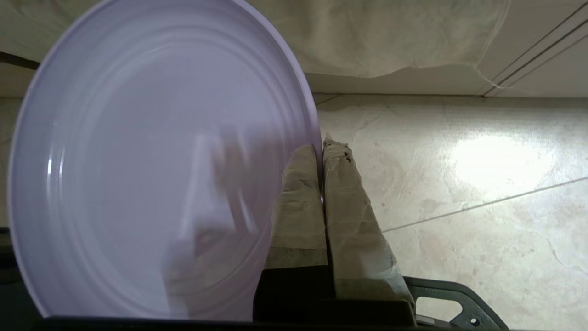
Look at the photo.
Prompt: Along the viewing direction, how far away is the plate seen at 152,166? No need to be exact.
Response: Maybe 18 centimetres.

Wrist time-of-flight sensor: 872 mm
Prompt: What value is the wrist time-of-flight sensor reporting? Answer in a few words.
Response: 872 mm

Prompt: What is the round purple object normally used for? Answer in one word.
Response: Eating

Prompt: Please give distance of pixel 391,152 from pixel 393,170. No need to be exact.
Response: 4 centimetres

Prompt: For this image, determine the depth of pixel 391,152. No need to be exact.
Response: I'd say 65 centimetres.

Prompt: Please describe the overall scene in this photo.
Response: A gripper with fingers wrapped in worn beige tape is holding the edge of a round, pale purple plate. Below it is a light, marbled tile floor with a bright reflection on the right. A pale cloth hangs along the top of the view.

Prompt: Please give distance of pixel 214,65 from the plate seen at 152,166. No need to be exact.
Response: Looks like 7 centimetres.

